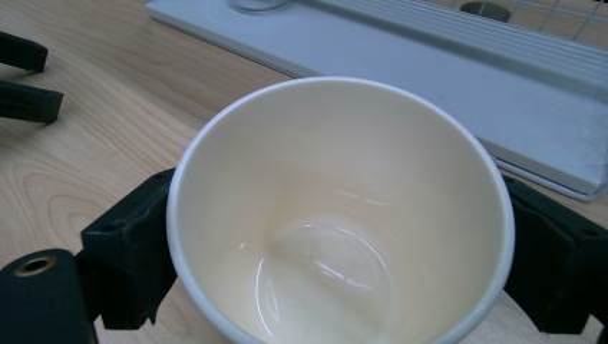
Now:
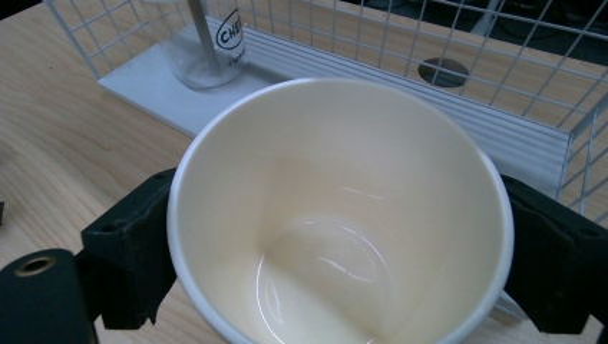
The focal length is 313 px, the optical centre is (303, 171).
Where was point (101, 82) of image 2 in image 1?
[148, 6]
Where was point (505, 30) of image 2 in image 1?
hidden
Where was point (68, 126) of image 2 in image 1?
[115, 45]
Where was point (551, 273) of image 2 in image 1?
on the gripper
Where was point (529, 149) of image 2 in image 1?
[586, 62]
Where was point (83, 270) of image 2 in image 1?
on the gripper
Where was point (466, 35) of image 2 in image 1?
out of view
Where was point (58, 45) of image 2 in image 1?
out of view
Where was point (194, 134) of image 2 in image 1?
[247, 45]
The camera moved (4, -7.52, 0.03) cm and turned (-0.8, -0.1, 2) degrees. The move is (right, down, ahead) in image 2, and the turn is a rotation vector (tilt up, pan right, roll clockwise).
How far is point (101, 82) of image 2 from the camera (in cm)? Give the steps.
Same point in image 1: (148, 6)
Lens distortion: small
Without the rotation = (148, 6) rotated by (0.8, 0.1, -2) degrees = (142, 6)
Disparity in y = 6 - 82 = -76 px
Pixels from centre = 6 - 171 = -165 px
Depth = (focal length * move down - pixels from centre * move ahead) / disparity = (313 * (-7.52) - (-165) * 0.03) / (-76) = (-2353.76 - (-4.95)) / (-76) = -2348.81 / (-76) = 30.9 cm
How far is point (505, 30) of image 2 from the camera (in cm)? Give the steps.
Same point in image 1: hidden, so can't triangulate
Estimated depth: about 140.4 cm
